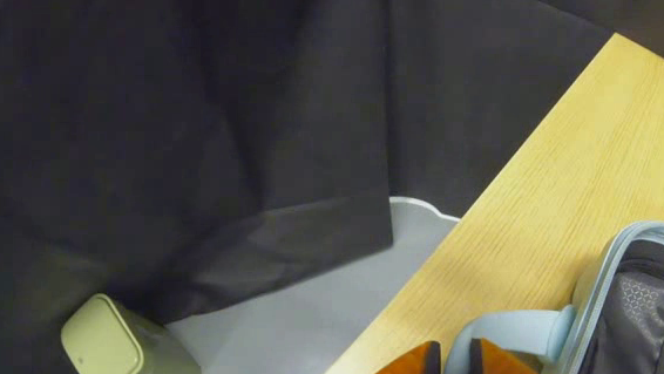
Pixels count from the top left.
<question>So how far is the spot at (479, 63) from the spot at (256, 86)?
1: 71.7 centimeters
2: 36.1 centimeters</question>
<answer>2: 36.1 centimeters</answer>
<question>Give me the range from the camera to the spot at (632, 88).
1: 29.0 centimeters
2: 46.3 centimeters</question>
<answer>1: 29.0 centimeters</answer>
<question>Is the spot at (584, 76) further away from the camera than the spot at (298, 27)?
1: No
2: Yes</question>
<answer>1: No</answer>
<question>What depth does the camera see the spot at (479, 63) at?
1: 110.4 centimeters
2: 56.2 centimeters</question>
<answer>2: 56.2 centimeters</answer>
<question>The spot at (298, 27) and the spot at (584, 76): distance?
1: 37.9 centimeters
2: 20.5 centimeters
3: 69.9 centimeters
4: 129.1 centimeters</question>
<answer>1: 37.9 centimeters</answer>
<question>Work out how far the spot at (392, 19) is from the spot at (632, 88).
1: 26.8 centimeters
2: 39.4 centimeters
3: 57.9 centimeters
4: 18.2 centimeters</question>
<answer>2: 39.4 centimeters</answer>
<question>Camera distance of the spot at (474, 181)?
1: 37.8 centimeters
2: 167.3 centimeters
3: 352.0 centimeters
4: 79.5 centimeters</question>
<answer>4: 79.5 centimeters</answer>
